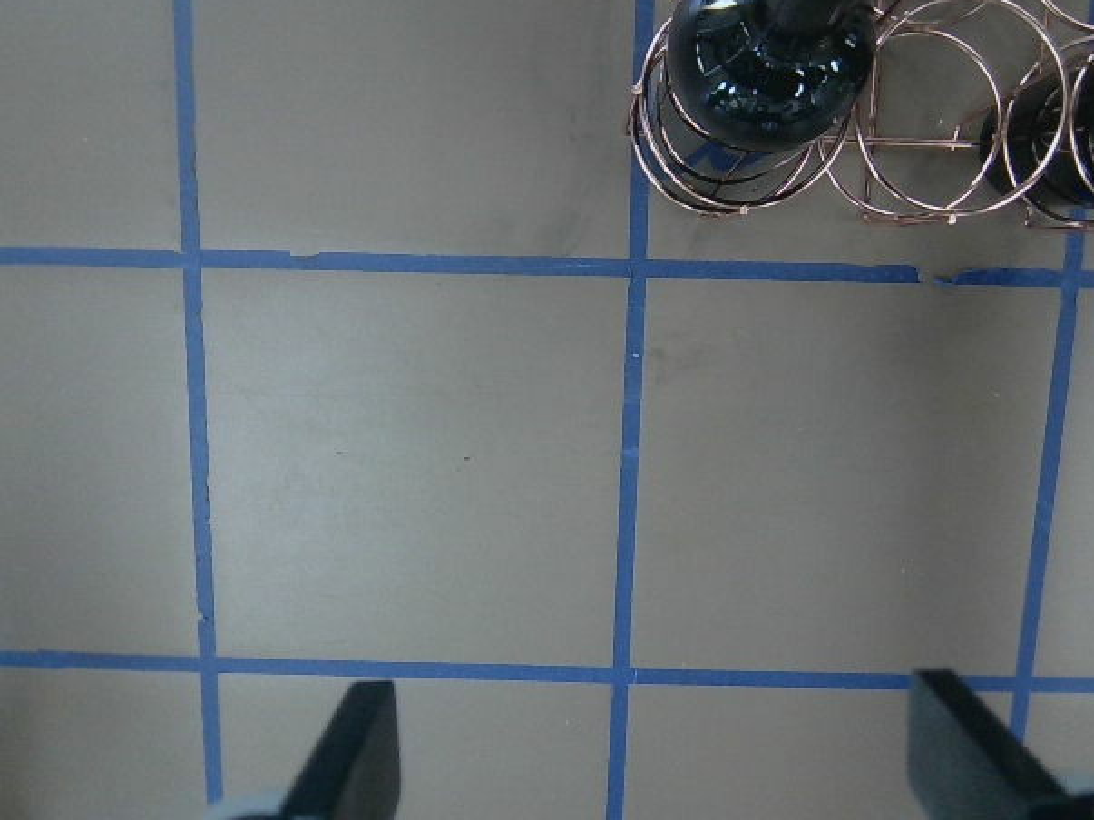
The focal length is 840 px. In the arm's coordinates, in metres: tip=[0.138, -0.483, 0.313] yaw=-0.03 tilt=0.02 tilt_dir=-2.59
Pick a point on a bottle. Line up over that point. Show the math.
Bottle: at (771, 31)
Where the gripper would land: (616, 431)
Error right in the picture ≈ 0.046 m
Error up in the picture ≈ 0.154 m
Picture right, in the arm's axes = (cos(yaw), sin(yaw)) = (cos(-0.03), sin(-0.03)) = (1.000, -0.030)
Picture up, in the arm's axes = (-sin(yaw), cos(yaw)) = (0.030, 1.000)
Move = error right * picture right + error up * picture up = 0.046 * (1.000, -0.030) + 0.154 * (0.030, 1.000) = (0.051, 0.153) m
New position = tip + move = (0.138, -0.483) + (0.051, 0.153) = (0.189, -0.330) m
Length of the move = sqrt(0.051^2 + 0.153^2) = 0.161 m
Lined up before moving (within 0.02 m)? 0.161 >= 0.02, so no
